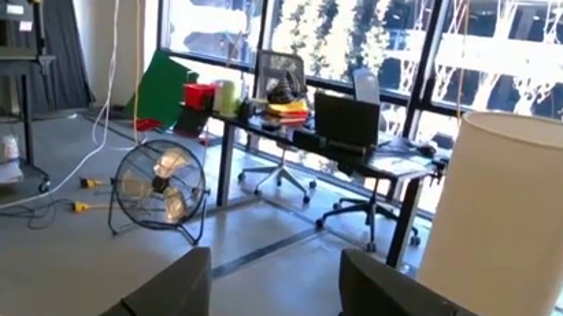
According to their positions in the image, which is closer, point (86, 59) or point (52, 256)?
point (52, 256)

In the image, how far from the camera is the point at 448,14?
339.1 centimetres

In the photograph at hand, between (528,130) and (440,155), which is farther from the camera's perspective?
(440,155)

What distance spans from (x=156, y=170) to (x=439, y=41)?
225.5 cm

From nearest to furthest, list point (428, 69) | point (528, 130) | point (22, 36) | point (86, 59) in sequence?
1. point (528, 130)
2. point (22, 36)
3. point (428, 69)
4. point (86, 59)

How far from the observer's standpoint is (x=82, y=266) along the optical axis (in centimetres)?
225.1

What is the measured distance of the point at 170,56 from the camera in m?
4.977

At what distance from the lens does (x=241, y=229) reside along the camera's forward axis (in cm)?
299.3

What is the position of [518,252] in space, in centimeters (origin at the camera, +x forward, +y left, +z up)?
(50.3, -25.5, -10.4)

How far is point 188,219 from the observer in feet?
9.293

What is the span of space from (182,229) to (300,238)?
31.24 inches

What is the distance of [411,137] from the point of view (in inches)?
139.92

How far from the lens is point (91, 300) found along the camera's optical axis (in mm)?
1991

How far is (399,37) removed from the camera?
11.756ft

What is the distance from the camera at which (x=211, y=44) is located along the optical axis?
4699 millimetres

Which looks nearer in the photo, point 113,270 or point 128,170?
point 113,270

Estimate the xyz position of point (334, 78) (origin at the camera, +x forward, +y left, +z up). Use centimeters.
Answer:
(392.6, -44.0, 67.2)

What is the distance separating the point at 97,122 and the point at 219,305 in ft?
11.399

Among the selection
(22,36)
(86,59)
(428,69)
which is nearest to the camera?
(22,36)

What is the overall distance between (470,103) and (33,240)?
10.100ft

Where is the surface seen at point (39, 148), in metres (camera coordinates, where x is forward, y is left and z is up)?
(3.840, 2.219, 0.092)

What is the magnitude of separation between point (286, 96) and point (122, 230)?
1.342m

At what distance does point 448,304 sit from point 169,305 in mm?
48
